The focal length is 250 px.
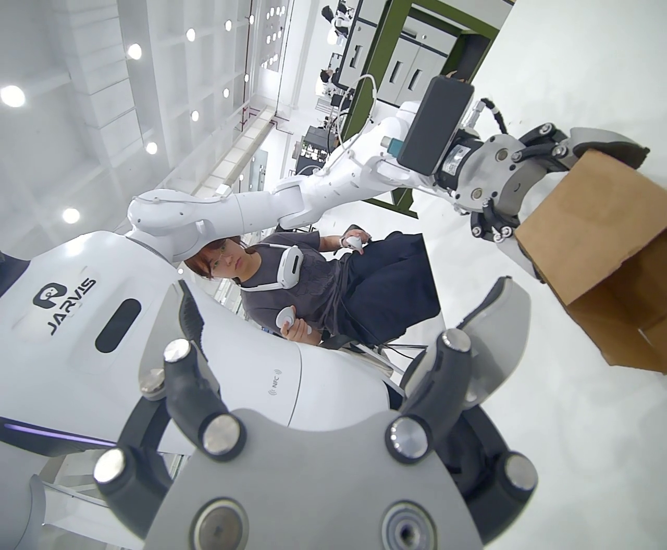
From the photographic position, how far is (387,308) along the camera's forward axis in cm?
80.7

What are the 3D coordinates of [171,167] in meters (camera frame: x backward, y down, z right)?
(-5.074, -1.964, -3.308)

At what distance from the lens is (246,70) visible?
628.3 centimetres

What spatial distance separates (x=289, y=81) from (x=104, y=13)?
4135 millimetres

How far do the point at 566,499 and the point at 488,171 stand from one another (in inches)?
11.42

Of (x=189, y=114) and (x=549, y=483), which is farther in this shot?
(x=189, y=114)

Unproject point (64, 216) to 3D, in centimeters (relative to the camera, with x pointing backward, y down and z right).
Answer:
(-341.6, -66.8, -393.3)

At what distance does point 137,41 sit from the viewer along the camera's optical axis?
3627 mm

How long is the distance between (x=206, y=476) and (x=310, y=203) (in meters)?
0.489

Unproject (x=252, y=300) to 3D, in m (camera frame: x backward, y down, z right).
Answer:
(-0.943, 0.146, -0.290)

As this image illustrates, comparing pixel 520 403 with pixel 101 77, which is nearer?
pixel 520 403

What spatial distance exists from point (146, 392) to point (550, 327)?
1.046 feet

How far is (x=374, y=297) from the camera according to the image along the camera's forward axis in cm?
83.1

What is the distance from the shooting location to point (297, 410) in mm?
375

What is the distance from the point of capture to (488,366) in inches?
2.91

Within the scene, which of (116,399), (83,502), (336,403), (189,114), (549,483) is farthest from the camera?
(189,114)

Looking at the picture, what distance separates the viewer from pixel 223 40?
513.9 cm

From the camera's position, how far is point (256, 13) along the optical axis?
18.259 ft

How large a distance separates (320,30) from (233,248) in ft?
22.347

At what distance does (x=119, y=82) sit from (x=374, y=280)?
5316mm

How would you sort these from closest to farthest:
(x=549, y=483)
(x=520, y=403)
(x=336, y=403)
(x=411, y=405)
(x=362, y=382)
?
(x=411, y=405)
(x=549, y=483)
(x=520, y=403)
(x=336, y=403)
(x=362, y=382)

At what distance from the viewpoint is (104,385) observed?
0.261m

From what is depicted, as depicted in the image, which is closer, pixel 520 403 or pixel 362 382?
pixel 520 403
